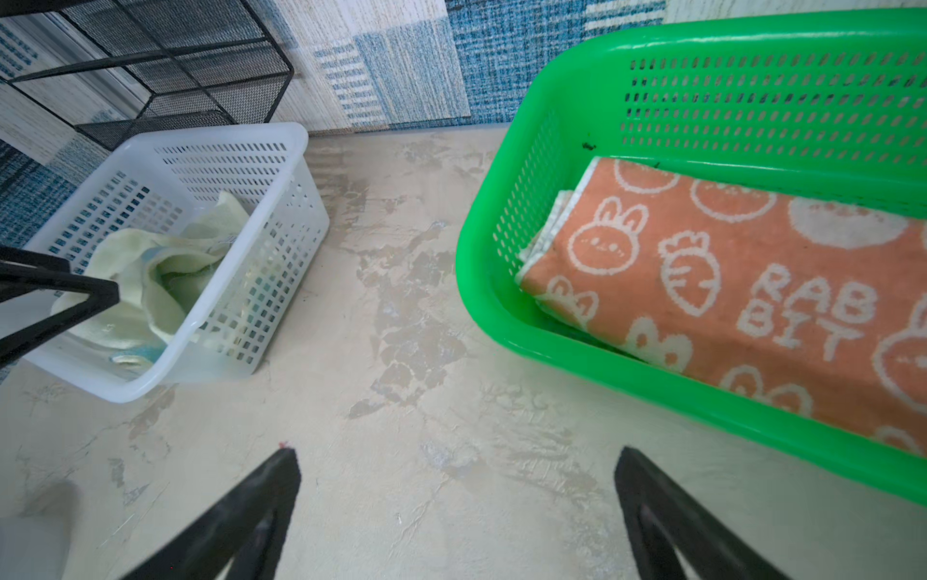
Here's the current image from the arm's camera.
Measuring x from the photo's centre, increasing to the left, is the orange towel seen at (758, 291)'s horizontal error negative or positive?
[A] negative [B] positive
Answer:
A
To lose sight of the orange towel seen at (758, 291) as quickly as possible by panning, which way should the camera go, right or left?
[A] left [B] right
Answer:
A
